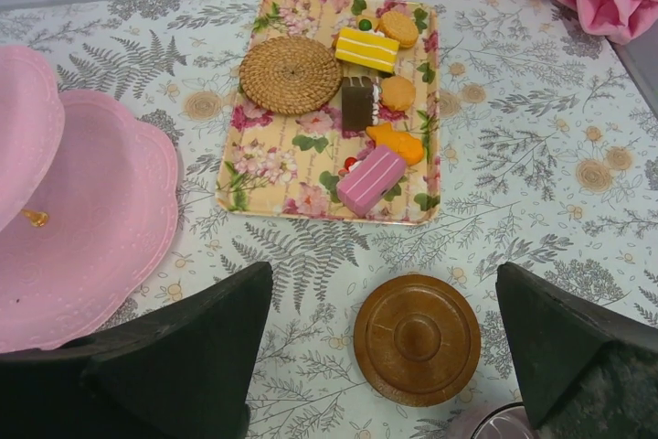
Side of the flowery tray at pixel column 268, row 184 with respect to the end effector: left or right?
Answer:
Left.
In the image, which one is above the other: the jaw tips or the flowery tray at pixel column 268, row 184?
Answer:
The flowery tray at pixel column 268, row 184.
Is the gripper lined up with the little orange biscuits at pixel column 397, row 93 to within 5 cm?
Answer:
No.
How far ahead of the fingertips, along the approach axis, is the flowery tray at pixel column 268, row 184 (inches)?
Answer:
7.8 in.
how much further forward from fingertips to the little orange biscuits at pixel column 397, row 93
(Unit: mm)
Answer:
297 mm.
